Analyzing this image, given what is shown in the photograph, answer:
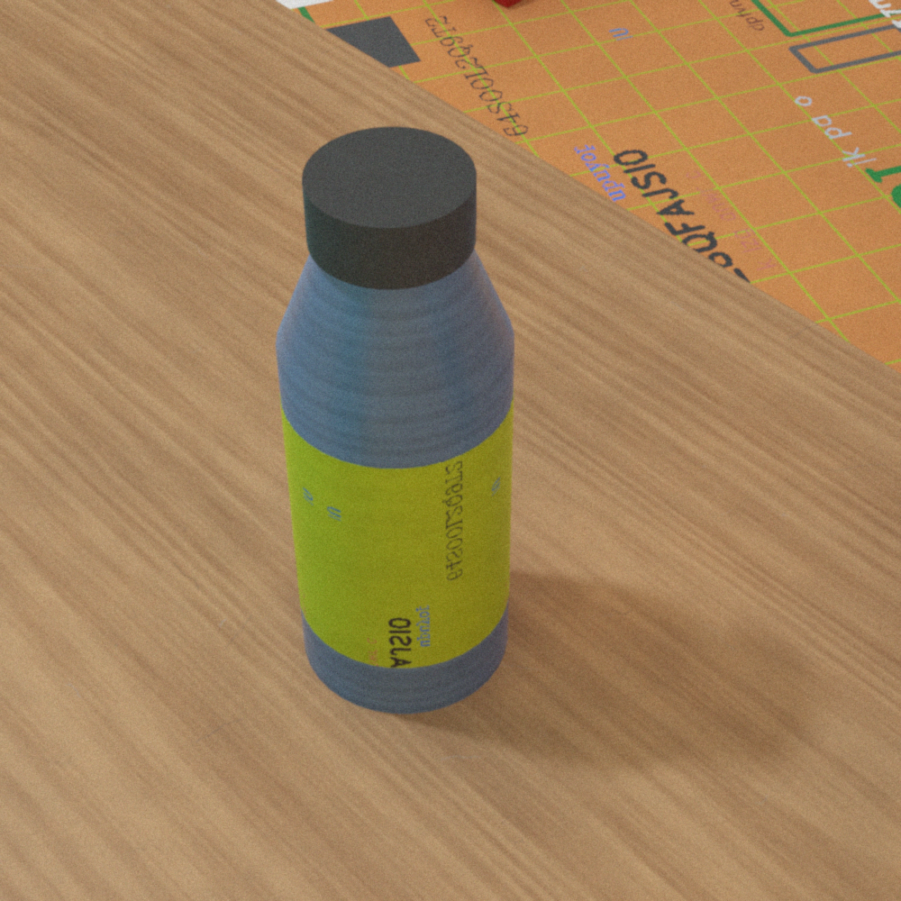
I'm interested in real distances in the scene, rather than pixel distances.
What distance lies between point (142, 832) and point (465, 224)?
139 millimetres

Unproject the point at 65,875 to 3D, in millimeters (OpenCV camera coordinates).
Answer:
(-74, 82, 347)

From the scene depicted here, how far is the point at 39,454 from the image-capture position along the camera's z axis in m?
0.432

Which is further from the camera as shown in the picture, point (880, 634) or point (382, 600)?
point (880, 634)

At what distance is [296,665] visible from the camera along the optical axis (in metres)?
0.385

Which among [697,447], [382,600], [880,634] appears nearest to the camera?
[382,600]

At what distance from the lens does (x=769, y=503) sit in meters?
0.419

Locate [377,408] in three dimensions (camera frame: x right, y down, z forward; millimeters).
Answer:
(-13, -7, 317)

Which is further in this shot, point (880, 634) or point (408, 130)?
point (880, 634)

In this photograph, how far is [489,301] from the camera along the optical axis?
32.3 cm

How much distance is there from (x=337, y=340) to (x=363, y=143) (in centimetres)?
3.5

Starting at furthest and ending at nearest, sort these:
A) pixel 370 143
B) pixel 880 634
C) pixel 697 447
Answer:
1. pixel 697 447
2. pixel 880 634
3. pixel 370 143

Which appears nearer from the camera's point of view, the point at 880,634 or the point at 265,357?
the point at 880,634

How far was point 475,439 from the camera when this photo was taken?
0.328 metres

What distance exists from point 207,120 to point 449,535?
0.237 metres

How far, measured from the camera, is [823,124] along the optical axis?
0.534m

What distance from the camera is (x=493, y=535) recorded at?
0.352 meters

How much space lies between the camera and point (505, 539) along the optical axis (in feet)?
1.182

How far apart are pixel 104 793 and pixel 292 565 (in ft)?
0.231

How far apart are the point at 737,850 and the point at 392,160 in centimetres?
14.9

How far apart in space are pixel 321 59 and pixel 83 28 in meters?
0.079

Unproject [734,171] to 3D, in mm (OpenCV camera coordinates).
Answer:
(82, -80, 517)

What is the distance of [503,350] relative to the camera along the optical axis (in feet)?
1.071
